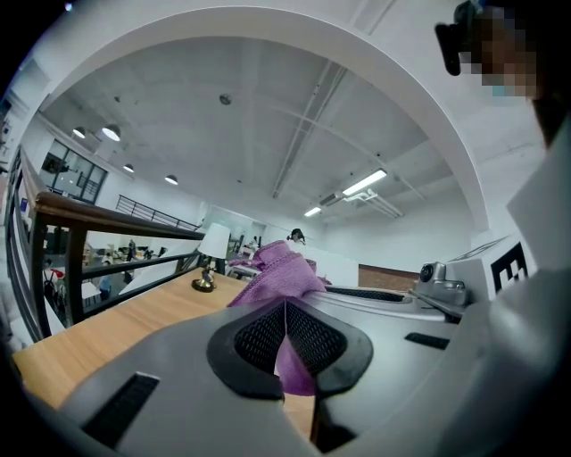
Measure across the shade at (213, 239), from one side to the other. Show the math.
Physical span ≈ 13.1 cm
Opposite edges: (204, 237), (228, 243)
Span in pixels = sqrt((228 - 204)^2 + (243 - 237)^2) = 25 px
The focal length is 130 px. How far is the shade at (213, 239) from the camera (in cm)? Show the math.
Depth = focal length * physical span / span in pixels = 130 * 13.1 / 25 = 68.1 cm
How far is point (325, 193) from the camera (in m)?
4.450
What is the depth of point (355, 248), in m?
4.285
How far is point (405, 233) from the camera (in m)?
2.644
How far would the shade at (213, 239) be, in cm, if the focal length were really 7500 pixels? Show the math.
Depth = focal length * physical span / span in pixels = 7500 * 13.1 / 25 = 3930.0 cm
